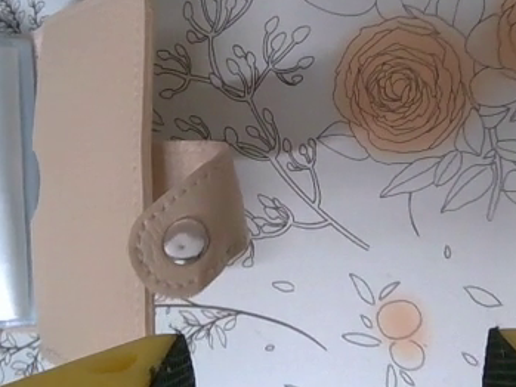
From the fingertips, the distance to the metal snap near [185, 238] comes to 2.2in.
